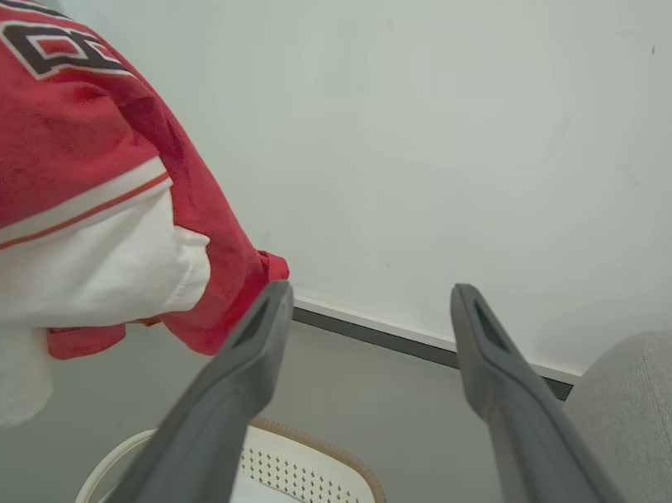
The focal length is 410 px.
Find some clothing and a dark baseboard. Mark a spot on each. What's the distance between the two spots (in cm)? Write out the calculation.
Clothing: pixel (41, 217), depth ~ 17.4 cm
Dark baseboard: pixel (338, 326), depth ~ 88.5 cm
Offset across the image ~ 16.4 cm
Depth offset = 88.5 - 17.4 = 71.1 cm
Distance = sqrt(offset across the image**2 + depth offset**2) = sqrt(16.4**2 + 71.1**2) = 73.0 cm
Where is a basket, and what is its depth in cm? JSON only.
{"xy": [291, 462], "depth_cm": 51.1}
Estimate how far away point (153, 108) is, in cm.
21.1
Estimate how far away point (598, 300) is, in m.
0.661
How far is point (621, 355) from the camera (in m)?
0.419
